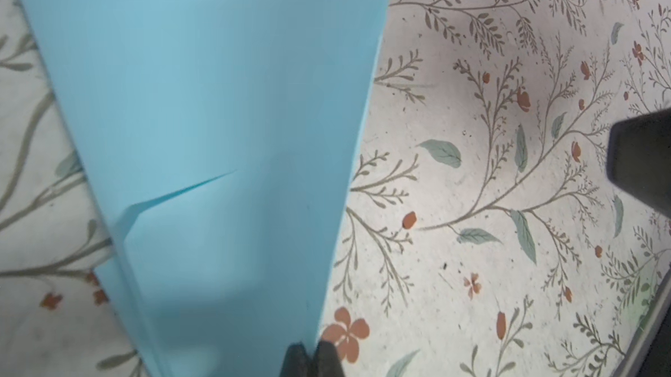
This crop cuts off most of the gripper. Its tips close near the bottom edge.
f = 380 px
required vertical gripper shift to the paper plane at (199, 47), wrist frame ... 6.3 centimetres up
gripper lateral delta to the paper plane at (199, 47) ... 3.0 centimetres left
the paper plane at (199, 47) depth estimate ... 10.7 centimetres
